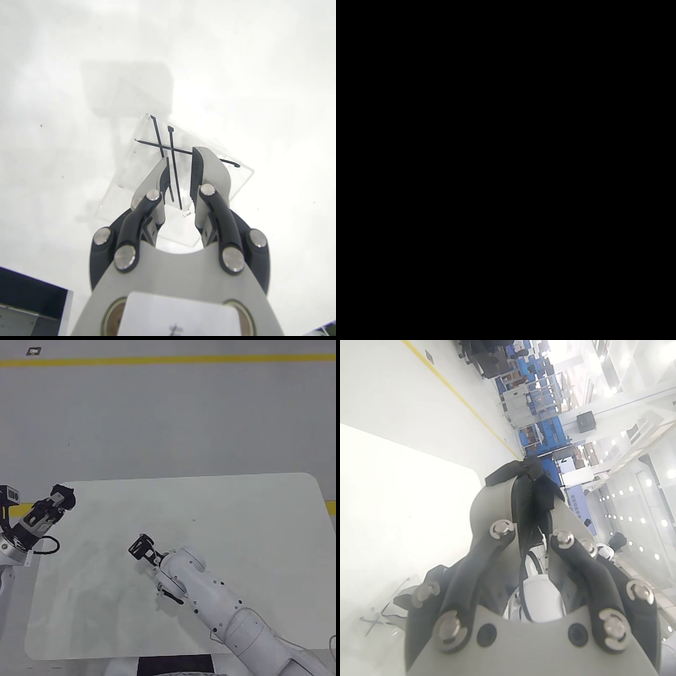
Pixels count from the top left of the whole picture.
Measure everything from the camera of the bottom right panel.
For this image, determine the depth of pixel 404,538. It's 49.5 centimeters away.
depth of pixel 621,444 586.9 centimeters.
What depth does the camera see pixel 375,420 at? Depth: 140.9 centimeters.
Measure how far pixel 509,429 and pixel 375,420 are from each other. Close to 401.0 centimeters.
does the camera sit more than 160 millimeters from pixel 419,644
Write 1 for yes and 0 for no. 0
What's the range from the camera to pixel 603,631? 6.1 centimeters from the camera.
